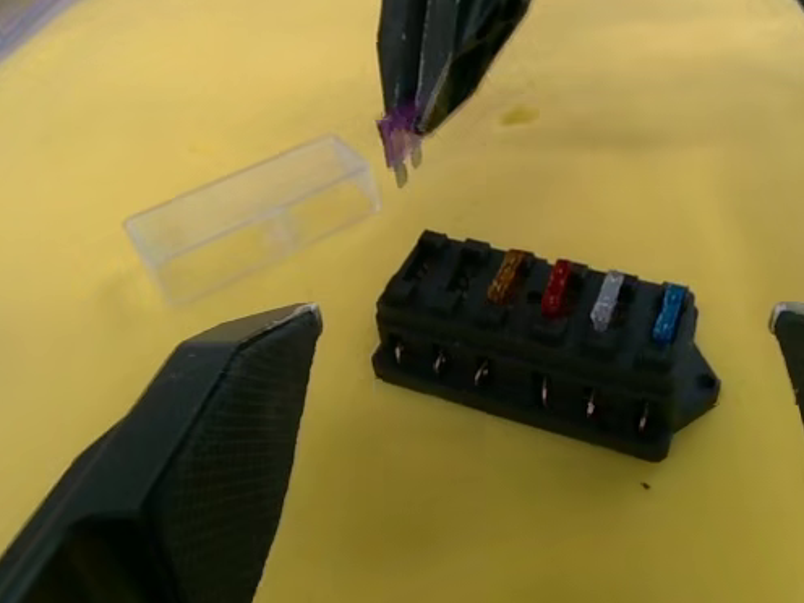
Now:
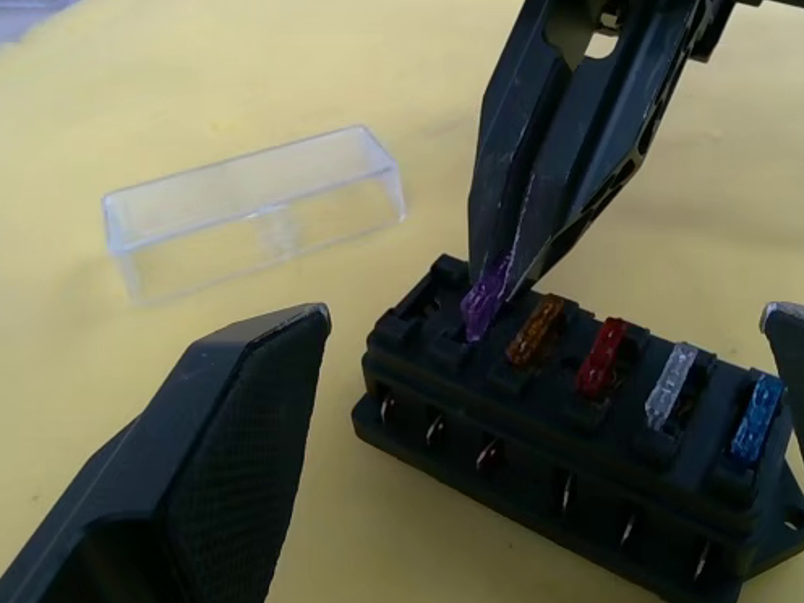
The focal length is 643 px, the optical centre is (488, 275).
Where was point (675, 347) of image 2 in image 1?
[607, 275]
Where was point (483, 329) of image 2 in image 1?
[467, 281]
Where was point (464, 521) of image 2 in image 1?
[472, 426]
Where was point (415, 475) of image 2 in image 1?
[429, 400]
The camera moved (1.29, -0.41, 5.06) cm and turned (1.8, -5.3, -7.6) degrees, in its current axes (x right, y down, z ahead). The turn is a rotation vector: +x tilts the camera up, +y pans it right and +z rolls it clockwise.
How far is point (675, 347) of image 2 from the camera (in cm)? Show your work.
Same point in image 1: (607, 275)
Lens distortion: small
Corrected for the turn = (607, 275) rotated by (-1.8, 5.3, 7.6) degrees = (667, 315)
Disparity in y = 315 − 347 = -32 px
Pixels from centre = 315 − 275 = 40 px
Depth = (focal length × move down − pixels from centre × move ahead) / disparity = (643 × (-0.41) − 40 × 5.06) / (-32) = (-263.63 − 202.4) / (-32) = -466.03 / (-32) = 14.6 cm
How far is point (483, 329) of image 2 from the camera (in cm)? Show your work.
Same point in image 1: (467, 281)
Lens distortion: small
Corrected for the turn = (467, 281) rotated by (-1.8, 5.3, 7.6) degrees = (524, 302)
Disparity in x = 524 − 483 = 41 px
Pixels from centre = 524 − 488 = 36 px
Depth = (focal length × move right − pixels from centre × move ahead) / disparity = (643 × 1.29 − 36 × 5.06) / 41 = (829.47 − 182.16) / 41 = 647.31 / 41 = 15.8 cm
